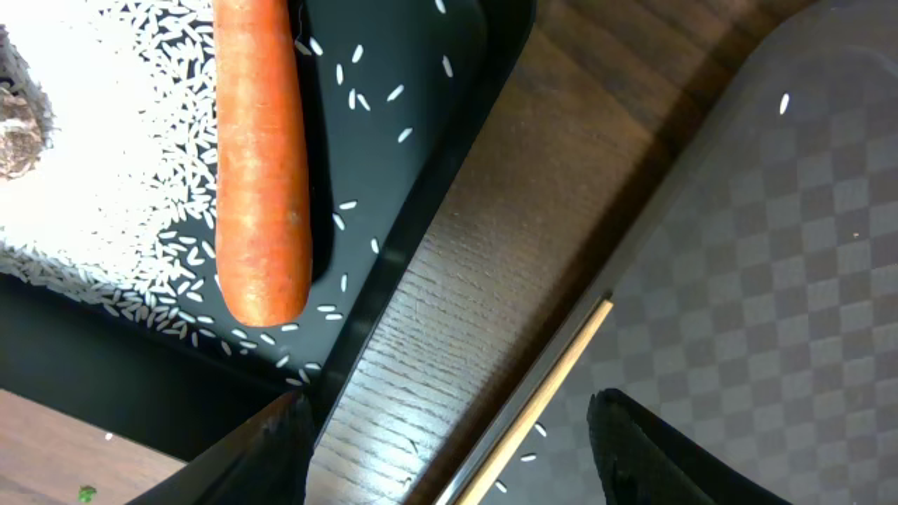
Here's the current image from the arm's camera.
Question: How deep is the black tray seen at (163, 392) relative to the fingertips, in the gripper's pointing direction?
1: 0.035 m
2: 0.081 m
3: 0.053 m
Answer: 3: 0.053 m

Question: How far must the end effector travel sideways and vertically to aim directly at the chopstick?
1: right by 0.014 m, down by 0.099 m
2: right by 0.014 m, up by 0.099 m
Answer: 1: right by 0.014 m, down by 0.099 m

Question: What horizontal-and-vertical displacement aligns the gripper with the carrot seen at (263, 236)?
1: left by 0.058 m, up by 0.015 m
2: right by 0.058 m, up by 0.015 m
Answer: 1: left by 0.058 m, up by 0.015 m

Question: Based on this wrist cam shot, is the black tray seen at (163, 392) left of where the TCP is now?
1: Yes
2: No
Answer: 1: Yes

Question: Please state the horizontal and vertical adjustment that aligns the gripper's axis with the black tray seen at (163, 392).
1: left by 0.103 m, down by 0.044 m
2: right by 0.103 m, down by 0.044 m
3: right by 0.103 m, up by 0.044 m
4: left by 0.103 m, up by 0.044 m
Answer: 1: left by 0.103 m, down by 0.044 m

